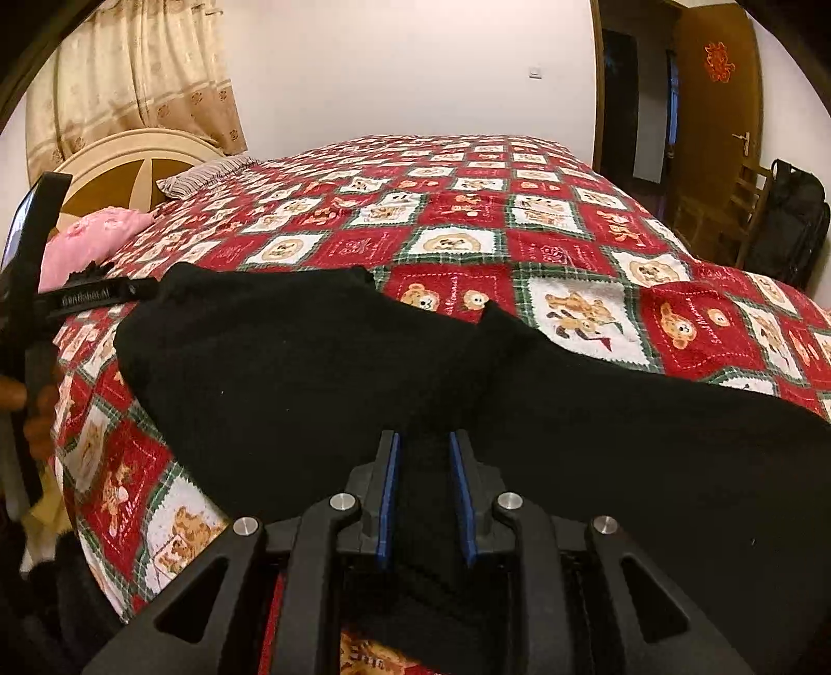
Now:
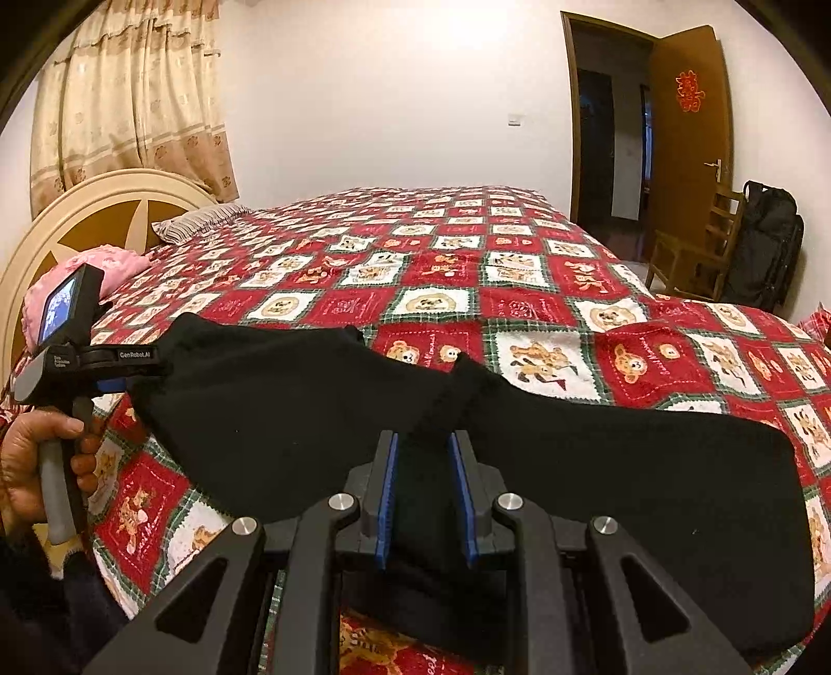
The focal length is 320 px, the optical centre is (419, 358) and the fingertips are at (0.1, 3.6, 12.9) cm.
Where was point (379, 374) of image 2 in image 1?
[390, 326]
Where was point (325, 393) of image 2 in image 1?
[325, 344]
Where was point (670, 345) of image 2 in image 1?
[719, 310]
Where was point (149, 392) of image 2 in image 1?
[133, 351]
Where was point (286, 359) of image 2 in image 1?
[281, 304]
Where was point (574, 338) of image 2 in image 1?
[617, 291]
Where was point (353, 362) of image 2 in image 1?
[360, 310]
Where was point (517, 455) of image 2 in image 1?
[542, 434]
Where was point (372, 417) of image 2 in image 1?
[379, 381]
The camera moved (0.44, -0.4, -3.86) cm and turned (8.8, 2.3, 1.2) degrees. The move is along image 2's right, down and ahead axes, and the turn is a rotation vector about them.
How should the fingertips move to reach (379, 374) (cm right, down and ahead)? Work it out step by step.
Same point in image 1: (390, 326)
Lens distortion: small
Corrected for the turn = (390, 326) rotated by (-8.8, -2.3, -1.2) degrees = (377, 376)
Disparity in x = 377 - 379 = -2 px, too small to triangulate
Depth by eye ≈ 21.8 cm
Right of the camera = (x - centre x) * depth / focal length = (379 - 419) * 21.8 / 320 = -2.7 cm
Down from the camera = (y - centre y) * depth / focal length = (374 - 358) * 21.8 / 320 = 1.1 cm
Offset = (right, down, depth) - fingertips = (-2.7, 1.1, 21.8) - (0.1, 3.6, 12.9) = (-2.8, -2.5, 8.9) cm
Is that point where the fingertips would close? no
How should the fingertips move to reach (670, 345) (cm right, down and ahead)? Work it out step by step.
Same point in image 1: (719, 310)
Lens distortion: too large to triangulate
Depth by eye ≈ 20.9 cm
Right of the camera ≈ 21.3 cm
Down from the camera ≈ -1.1 cm
Offset = (right, down, depth) - fingertips = (21.3, -1.1, 20.9) - (0.1, 3.6, 12.9) = (21.2, -4.7, 8.0) cm
Is that point where the fingertips would close? no
